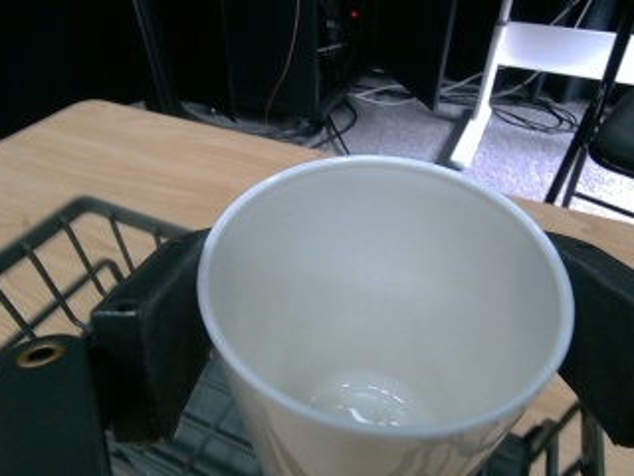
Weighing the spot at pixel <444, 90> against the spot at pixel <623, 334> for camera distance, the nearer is the spot at pixel <623, 334>.
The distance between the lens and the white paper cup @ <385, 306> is 13 centimeters.
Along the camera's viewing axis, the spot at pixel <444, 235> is 11 centimeters out.
